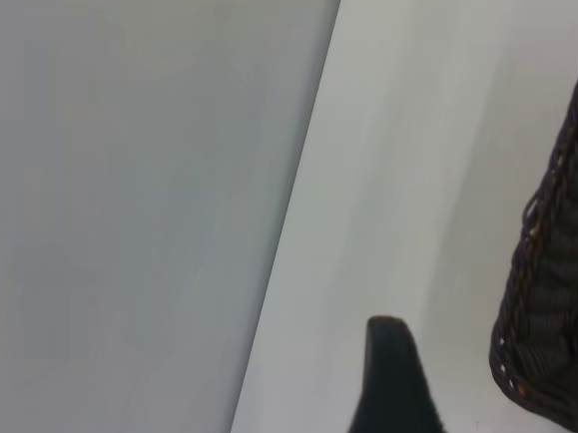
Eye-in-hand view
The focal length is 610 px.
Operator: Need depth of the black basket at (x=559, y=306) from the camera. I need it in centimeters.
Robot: 42.9 cm
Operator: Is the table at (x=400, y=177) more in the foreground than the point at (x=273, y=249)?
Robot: yes
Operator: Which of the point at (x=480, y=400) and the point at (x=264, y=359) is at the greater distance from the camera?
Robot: the point at (x=264, y=359)
